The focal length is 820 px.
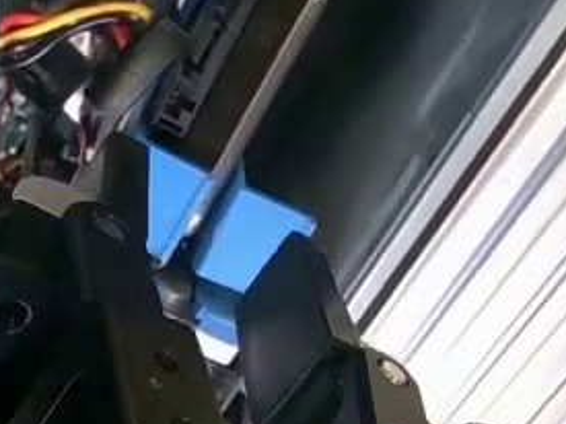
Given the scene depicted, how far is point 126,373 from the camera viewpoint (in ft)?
0.269

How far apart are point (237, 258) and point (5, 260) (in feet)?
0.369

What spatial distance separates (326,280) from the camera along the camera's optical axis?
0.470ft

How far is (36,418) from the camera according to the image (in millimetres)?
95

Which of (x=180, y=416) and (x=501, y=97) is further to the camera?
(x=501, y=97)

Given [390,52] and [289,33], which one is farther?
[390,52]

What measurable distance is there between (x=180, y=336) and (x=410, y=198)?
120 millimetres

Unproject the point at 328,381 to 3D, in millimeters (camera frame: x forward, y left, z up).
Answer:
(122, -7, -25)

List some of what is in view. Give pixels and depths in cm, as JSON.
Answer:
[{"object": "disk", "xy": [233, 221], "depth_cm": 20.3}]

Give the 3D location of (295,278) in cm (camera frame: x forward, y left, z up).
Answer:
(14.4, -0.2, -1.2)

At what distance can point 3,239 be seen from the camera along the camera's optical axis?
0.102m

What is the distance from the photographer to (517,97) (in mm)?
186

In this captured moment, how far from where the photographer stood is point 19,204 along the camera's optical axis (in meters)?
0.107

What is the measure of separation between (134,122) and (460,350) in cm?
27.6

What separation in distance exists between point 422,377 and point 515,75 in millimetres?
269

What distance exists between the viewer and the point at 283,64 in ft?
0.636

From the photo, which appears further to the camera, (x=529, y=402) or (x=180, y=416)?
(x=529, y=402)

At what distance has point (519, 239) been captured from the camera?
39.9 cm
